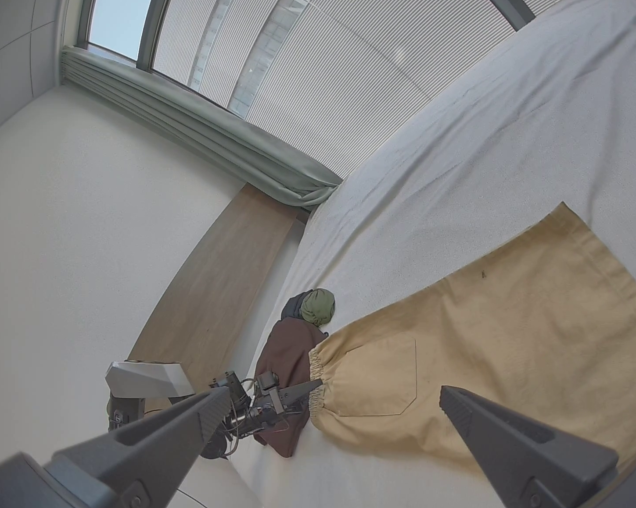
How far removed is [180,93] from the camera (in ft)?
3.571

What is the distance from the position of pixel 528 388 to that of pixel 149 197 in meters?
1.564

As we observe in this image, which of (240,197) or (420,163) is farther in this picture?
(240,197)

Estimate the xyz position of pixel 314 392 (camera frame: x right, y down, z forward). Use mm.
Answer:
(-9, 242, 359)

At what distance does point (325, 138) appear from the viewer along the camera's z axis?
4.220ft

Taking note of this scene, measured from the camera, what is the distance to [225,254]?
3.742 feet

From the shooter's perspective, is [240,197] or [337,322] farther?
[240,197]

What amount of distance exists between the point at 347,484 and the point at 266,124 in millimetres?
1590

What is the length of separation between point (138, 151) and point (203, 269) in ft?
3.117

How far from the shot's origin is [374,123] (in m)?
1.147

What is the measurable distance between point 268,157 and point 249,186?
0.237 metres

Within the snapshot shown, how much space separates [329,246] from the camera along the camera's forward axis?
85.4 cm

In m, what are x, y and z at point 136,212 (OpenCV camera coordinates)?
(-0.969, -0.240, 1.036)

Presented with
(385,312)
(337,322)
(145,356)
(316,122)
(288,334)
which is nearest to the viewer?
(385,312)

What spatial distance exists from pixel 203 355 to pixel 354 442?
0.840 m

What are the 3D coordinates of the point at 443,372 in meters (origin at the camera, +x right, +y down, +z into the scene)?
(0.155, 0.145, 0.233)

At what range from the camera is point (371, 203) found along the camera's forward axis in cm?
74.3

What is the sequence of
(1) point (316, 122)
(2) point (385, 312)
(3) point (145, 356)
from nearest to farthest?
(2) point (385, 312)
(3) point (145, 356)
(1) point (316, 122)

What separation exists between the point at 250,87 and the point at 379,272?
1.322 metres

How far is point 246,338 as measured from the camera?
102.4 centimetres

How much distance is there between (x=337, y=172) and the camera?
142.0 centimetres

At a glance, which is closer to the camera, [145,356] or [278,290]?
[145,356]

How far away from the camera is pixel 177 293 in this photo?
36.93 inches
